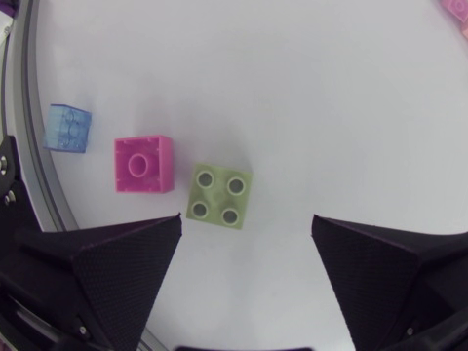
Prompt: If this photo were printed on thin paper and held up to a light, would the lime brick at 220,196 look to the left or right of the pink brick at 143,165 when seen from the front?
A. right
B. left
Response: A

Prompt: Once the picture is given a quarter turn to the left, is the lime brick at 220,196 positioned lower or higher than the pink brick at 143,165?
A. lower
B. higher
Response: B

